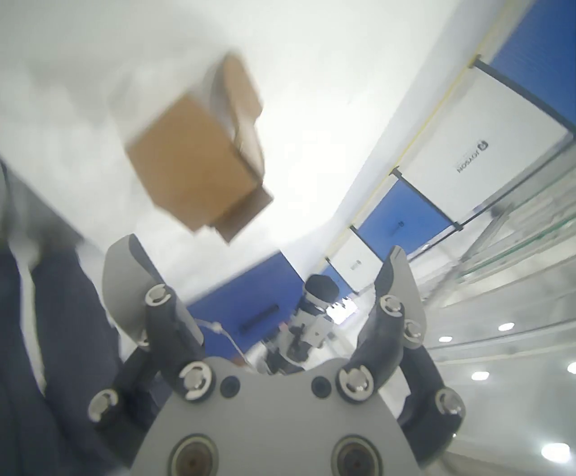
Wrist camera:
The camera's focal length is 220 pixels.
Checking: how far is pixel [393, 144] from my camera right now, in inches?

About 95.4 inches.

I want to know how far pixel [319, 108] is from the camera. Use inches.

About 12.6 inches.

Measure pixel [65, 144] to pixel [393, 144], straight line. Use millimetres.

About 2876 millimetres.

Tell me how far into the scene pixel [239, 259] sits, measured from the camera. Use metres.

About 0.587 metres.

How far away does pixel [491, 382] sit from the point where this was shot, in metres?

About 3.829 metres.

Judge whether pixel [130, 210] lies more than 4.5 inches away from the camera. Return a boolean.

True

